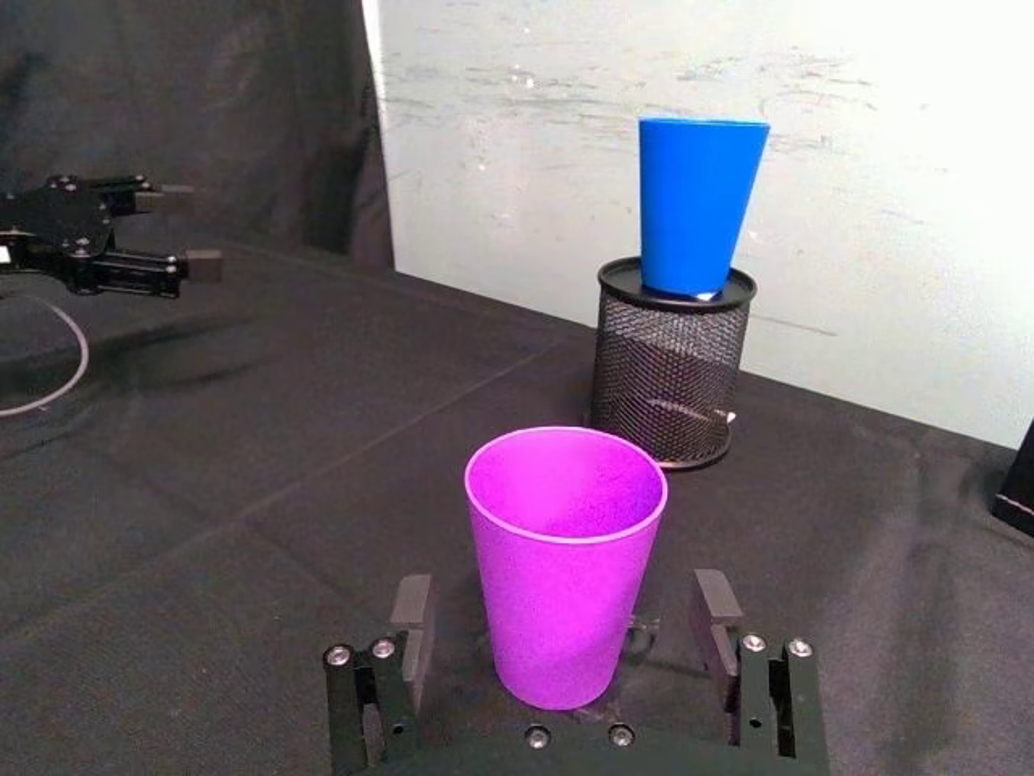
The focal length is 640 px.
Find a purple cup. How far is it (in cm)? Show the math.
Position in the image: (566, 501)
Edges: (557, 428), (599, 696)
Apparent size = √((599 − 557)² + (696 − 428)²) = 271 px
Real size ≈ 9.4 cm
Distance = focal length × real size / apparent size = 640 × 9.4 / 271 = 22.2 cm
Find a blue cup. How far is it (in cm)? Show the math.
Position in the image: (698, 165)
Edges: (704, 120), (704, 293)
Apparent size = 293 − 120 = 173 px
Real size ≈ 8.3 cm
Distance = focal length × real size / apparent size = 640 × 8.3 / 173 = 30.7 cm
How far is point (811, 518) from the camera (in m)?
0.32
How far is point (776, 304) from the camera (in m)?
0.71
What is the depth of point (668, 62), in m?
0.70
